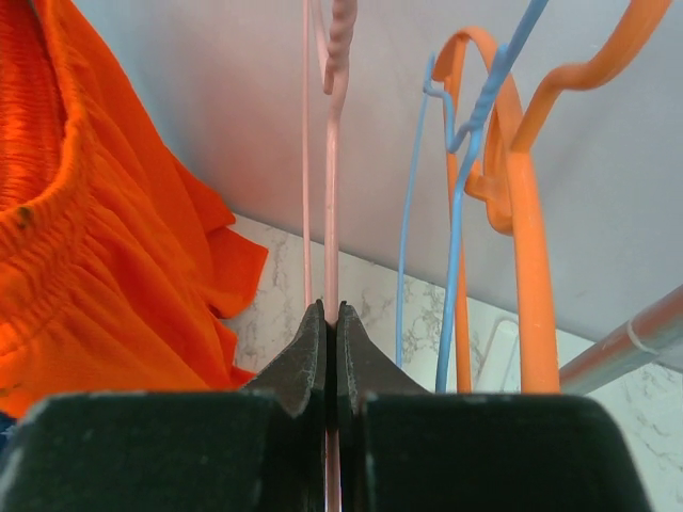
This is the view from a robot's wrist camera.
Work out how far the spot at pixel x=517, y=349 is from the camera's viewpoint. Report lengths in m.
0.591 metres
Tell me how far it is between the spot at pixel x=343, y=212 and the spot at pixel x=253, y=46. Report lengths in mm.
255 millimetres
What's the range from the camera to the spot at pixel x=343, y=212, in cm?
62.0 centimetres
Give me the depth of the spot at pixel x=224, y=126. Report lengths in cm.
57.2 centimetres
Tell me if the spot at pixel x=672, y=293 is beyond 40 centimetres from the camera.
Nope
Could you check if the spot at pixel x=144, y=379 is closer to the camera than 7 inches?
Nope
